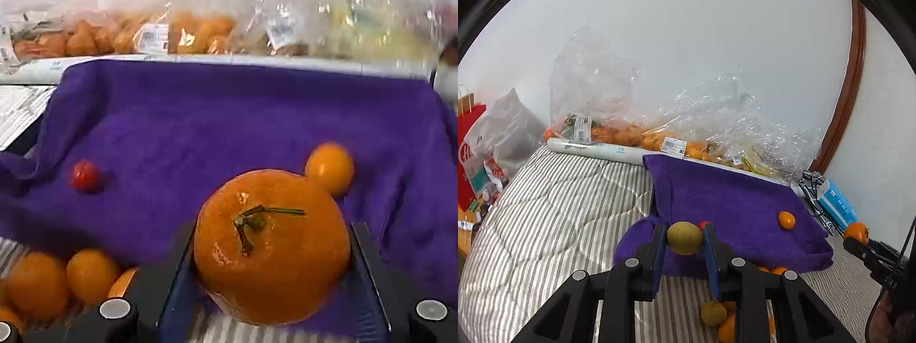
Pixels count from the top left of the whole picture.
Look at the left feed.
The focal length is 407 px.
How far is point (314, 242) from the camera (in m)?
0.10
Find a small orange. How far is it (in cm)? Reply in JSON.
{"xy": [330, 169], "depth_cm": 25.6}
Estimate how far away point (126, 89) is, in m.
0.39
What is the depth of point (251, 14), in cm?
42.9
